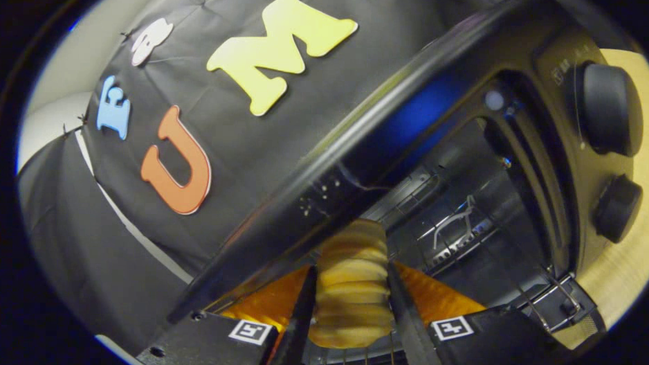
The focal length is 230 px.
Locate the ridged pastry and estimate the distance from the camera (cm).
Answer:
(352, 294), 11.3 cm

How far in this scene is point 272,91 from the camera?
490mm

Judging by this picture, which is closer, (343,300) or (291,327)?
(291,327)

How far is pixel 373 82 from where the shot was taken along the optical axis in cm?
42.8

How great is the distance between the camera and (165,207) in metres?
0.64

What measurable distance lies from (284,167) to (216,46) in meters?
0.50

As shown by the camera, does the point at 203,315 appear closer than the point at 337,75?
Yes

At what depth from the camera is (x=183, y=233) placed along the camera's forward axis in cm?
64.4

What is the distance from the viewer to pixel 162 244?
2.253ft

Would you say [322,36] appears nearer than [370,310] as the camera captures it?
No

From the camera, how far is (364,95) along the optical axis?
439 mm

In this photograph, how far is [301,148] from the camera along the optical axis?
0.50 meters

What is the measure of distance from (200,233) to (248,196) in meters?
0.26

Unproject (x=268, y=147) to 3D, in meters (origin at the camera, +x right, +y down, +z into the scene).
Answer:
(-0.133, -0.094, 0.516)

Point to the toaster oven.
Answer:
[385,107]

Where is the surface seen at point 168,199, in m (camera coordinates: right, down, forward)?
(-0.525, 0.061, 0.625)

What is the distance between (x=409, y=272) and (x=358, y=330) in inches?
2.03

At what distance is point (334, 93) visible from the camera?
0.46 m

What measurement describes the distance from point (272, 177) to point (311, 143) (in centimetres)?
13.4
